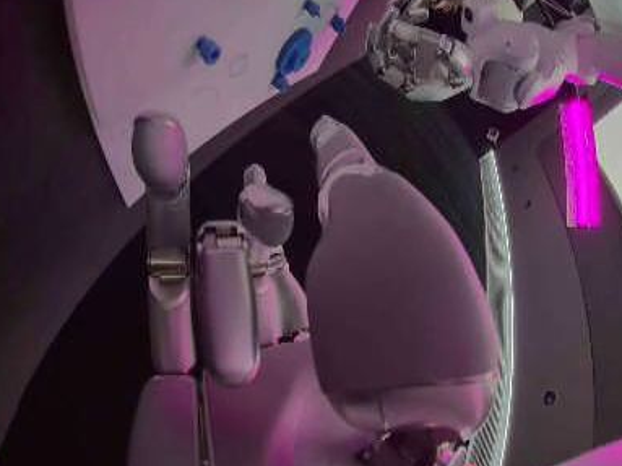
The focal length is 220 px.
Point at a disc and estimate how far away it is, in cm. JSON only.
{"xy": [296, 56], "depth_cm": 25.7}
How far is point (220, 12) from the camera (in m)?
0.12
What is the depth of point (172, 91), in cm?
13.3
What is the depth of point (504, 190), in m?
1.80
